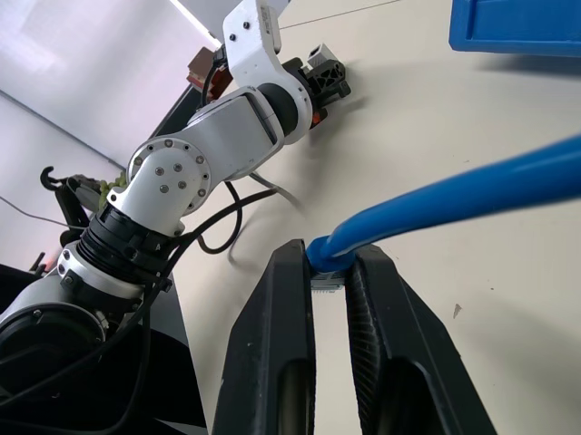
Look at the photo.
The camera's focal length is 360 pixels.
What depth would a depth sensor at the camera report for the spot at (x=523, y=327)? A rough figure will do.
14 cm
What is the distance between the spot at (x=192, y=175) and the spot at (x=361, y=245), measured point to point? A rough figure will do.
20 cm
Depth comparison between the spot at (x=519, y=357) and the spot at (x=211, y=269): which is farther?
the spot at (x=211, y=269)
As seen in the photo, which lies farther from the camera: the spot at (x=518, y=402) or the spot at (x=361, y=245)?
the spot at (x=518, y=402)
How far is the spot at (x=136, y=293) from where the picture was taken? A rough figure will do.
26 cm
